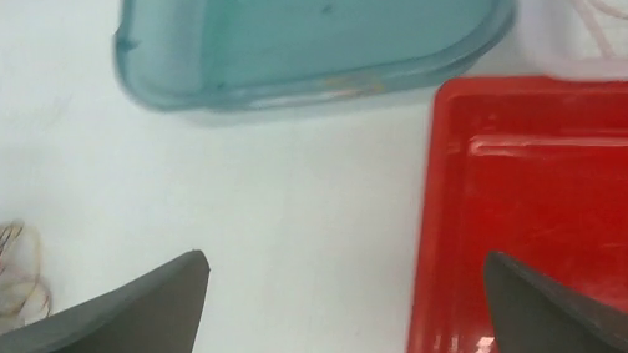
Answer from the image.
<question>Which direction on screen, down or up, brings the white basket at 543,31 to the red tray at 568,218?
[a] down [b] up</question>
<answer>[a]</answer>
<question>Tell me if the white basket at 543,31 is on the left or right side of the fingertips as seen in the image.
[a] right [b] left</question>
<answer>[a]</answer>
<question>Which lateral direction should the end effector move to get clear of the red tray at 568,218?
[a] right [b] left</question>
<answer>[b]</answer>
